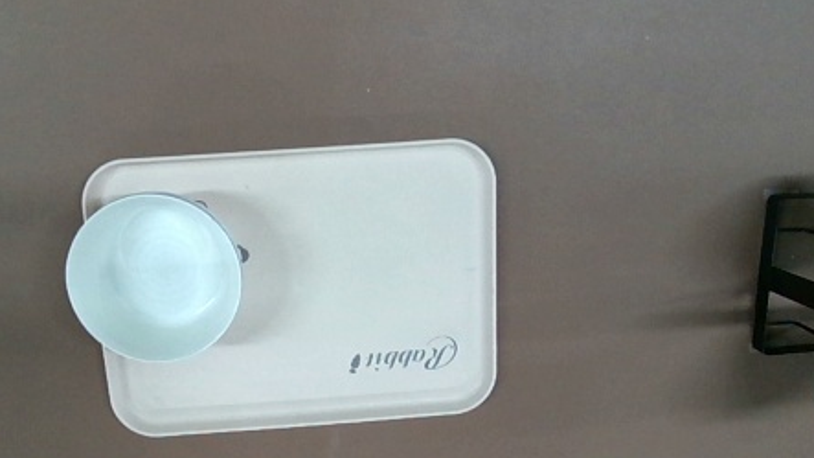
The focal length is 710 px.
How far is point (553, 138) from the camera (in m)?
0.535
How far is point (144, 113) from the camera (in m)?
0.515
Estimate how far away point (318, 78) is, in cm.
51.5
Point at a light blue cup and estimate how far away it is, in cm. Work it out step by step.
Pixel: (151, 271)
Edge pixels: (67, 277), (239, 277)
Size in the image = 239 - 67 = 172 px
Real size ≈ 11.7 cm
Distance from the camera = focal length * real size / size in the image = 710 * 11.7 / 172 = 48.3 cm
